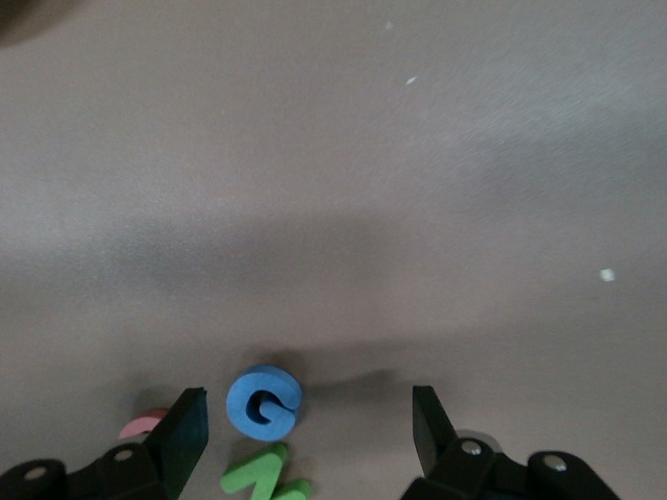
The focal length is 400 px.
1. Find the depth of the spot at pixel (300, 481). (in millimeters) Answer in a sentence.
The z-distance from the camera to the spot at pixel (300, 481) is 182 millimeters.
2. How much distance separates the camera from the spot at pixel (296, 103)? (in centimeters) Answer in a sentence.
The distance between the lens and the spot at pixel (296, 103) is 16.1 centimeters.
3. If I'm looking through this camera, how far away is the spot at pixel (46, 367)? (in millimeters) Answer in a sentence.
The z-distance from the camera to the spot at pixel (46, 367) is 187 millimeters.
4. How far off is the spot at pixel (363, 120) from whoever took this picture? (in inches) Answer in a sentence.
The spot at pixel (363, 120) has a depth from the camera of 6.3 inches.
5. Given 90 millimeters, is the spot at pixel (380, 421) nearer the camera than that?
No
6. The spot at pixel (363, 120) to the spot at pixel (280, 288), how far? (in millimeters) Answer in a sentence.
The estimated distance from the spot at pixel (280, 288) to the spot at pixel (363, 120) is 77 millimeters.
